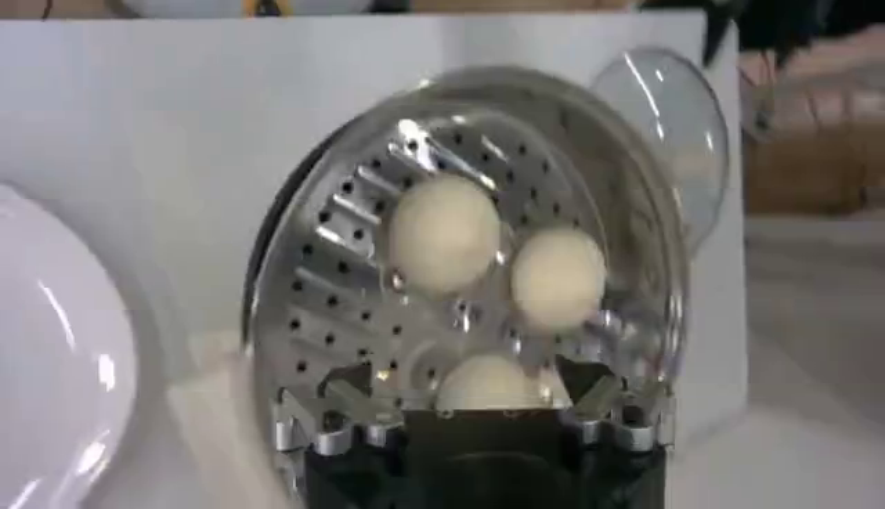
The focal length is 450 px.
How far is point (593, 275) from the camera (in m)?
0.314
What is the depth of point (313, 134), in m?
0.417
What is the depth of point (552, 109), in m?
0.291
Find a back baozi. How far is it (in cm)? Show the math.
Position in the image: (484, 385)
Endpoints: (444, 382), (537, 382)
Size in the image = 537 − 444 = 93 px
Physical size ≈ 6.9 cm
Depth = focal length × physical size ÷ size in the image = 450 × 6.9 ÷ 93 = 33.4 cm
